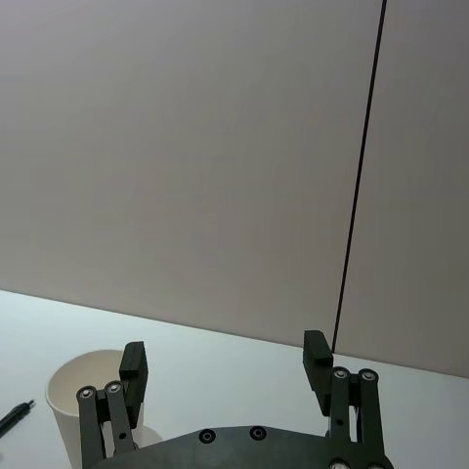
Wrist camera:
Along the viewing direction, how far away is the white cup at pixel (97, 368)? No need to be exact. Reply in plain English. Approximately 376 millimeters.
